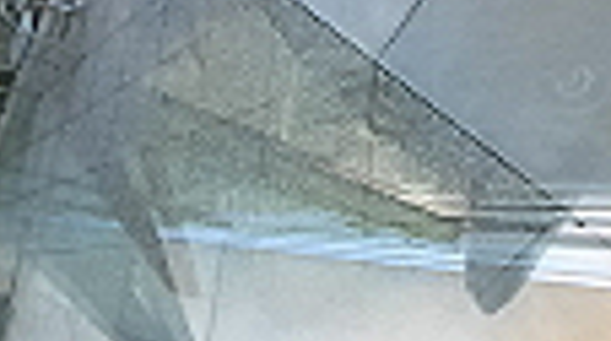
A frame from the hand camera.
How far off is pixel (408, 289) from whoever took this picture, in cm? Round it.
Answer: 105 cm
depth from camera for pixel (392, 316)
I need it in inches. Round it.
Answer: 42 in
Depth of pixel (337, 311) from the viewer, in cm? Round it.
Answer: 111 cm
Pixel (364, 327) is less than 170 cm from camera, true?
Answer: yes
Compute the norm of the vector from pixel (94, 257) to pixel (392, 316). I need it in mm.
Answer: 742 mm
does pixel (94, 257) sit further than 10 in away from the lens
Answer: yes
